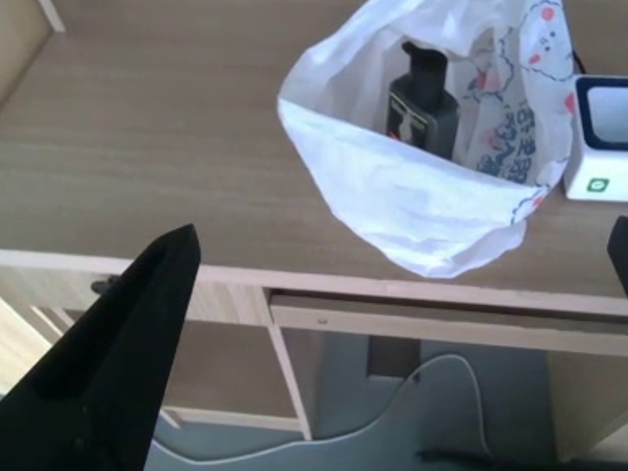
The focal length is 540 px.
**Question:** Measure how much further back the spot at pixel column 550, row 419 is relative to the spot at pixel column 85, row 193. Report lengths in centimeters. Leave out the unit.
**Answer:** 51.9

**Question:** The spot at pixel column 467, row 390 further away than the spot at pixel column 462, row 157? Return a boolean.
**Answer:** true

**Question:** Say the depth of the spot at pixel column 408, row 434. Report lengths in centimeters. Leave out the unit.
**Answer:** 107.1

